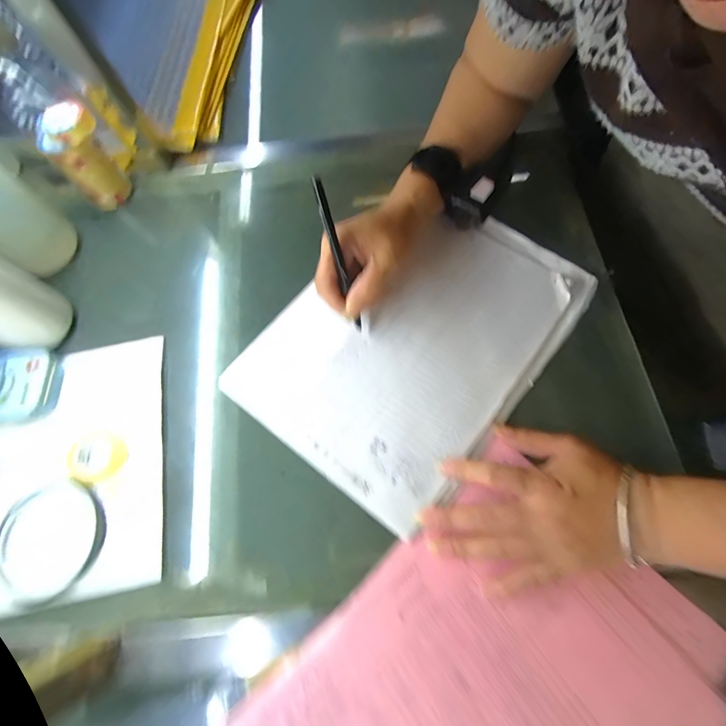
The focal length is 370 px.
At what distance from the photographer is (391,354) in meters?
0.346

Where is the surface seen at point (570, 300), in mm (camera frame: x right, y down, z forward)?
(198, -60, 346)

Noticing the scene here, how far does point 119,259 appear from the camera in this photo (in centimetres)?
45.2

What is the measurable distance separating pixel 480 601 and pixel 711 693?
156mm

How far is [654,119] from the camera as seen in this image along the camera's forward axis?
8.15 inches

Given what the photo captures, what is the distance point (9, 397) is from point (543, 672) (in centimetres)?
49.2

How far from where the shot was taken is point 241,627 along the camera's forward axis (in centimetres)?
29.5

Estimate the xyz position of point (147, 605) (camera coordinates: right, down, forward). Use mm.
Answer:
(-173, 193, 308)

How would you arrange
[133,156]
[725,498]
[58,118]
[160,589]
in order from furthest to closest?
[133,156]
[58,118]
[160,589]
[725,498]

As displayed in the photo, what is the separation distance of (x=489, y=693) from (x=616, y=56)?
0.424 meters

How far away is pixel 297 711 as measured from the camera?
10.50 inches

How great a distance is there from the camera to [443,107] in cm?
36.7

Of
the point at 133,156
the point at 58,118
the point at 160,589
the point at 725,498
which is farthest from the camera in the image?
the point at 133,156

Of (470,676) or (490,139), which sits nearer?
(470,676)

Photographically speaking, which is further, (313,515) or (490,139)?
(490,139)

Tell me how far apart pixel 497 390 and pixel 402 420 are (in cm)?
8.9

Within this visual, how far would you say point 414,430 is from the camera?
0.322 metres

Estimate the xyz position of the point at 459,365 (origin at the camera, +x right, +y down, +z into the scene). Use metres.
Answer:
(0.089, 0.001, 0.338)

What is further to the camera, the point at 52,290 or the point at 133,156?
the point at 133,156

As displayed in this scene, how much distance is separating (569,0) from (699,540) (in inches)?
13.60

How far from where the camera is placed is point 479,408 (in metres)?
0.325

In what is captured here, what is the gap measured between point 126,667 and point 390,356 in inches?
12.30

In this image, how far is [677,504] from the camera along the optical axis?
0.812 feet
